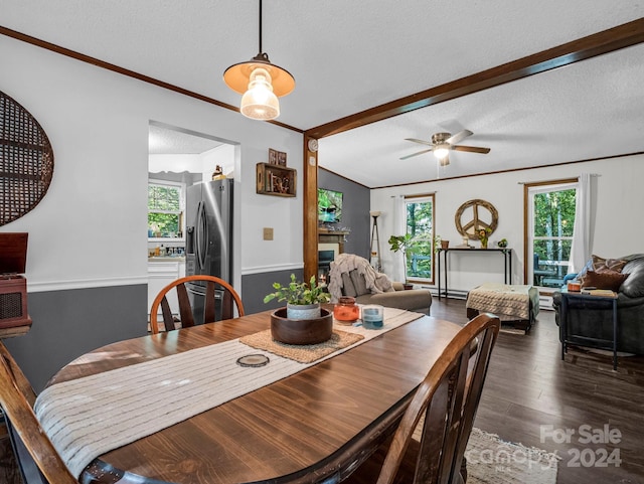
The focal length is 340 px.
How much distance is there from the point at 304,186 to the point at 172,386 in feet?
10.2

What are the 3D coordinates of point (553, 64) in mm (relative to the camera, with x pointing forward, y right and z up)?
(2365, 1633, 1247)

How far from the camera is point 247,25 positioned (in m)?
2.04

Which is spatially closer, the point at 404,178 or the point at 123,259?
the point at 123,259

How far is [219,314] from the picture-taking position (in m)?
3.49

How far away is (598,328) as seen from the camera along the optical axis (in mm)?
3338

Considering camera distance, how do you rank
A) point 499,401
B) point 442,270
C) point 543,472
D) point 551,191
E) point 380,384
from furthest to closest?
point 442,270, point 551,191, point 499,401, point 543,472, point 380,384

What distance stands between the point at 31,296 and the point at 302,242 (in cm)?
239

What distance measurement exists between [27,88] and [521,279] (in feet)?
22.4

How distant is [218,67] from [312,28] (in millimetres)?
824

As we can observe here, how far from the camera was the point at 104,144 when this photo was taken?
238 centimetres

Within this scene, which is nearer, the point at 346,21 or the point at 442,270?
the point at 346,21

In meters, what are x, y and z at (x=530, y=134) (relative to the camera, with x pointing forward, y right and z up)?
(4.56, 2.84, 1.46)

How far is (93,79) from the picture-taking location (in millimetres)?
2350

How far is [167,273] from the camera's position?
4.64m

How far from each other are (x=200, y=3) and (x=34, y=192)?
152 cm

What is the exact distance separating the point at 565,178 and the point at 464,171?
158 cm

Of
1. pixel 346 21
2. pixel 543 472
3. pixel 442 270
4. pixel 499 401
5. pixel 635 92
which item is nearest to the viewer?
pixel 543 472

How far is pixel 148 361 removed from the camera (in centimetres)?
113

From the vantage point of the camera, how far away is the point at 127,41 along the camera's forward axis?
2168mm

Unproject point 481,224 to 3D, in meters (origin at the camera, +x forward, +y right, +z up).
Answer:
(6.43, 3.05, 0.33)

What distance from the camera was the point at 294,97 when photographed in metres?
2.99
